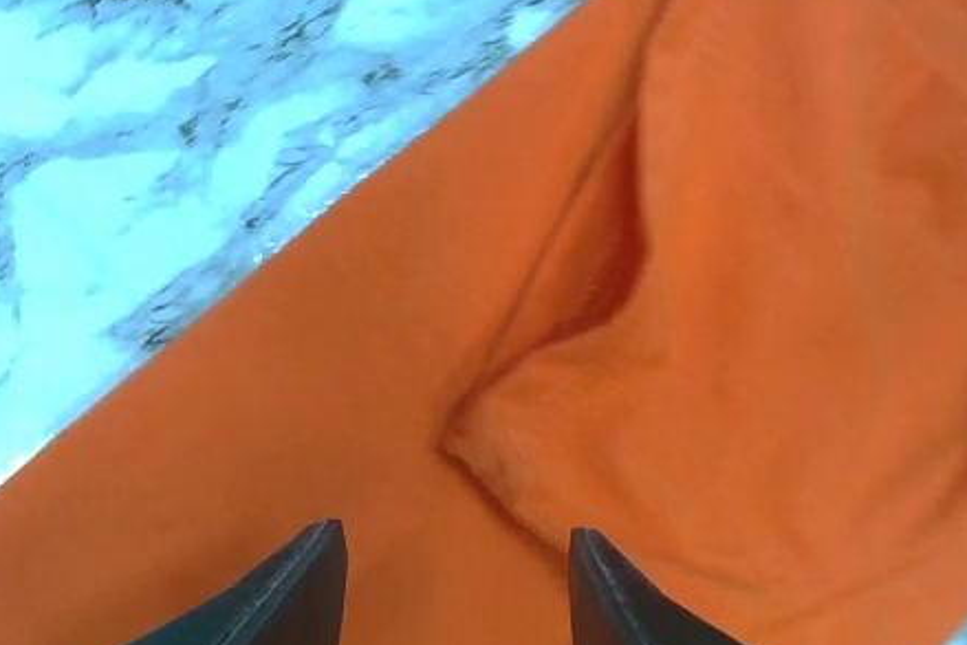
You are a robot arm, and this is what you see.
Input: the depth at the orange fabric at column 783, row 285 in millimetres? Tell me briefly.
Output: 228 mm, roughly.
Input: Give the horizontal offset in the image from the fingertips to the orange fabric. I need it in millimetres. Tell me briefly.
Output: Around 84 mm to the right.
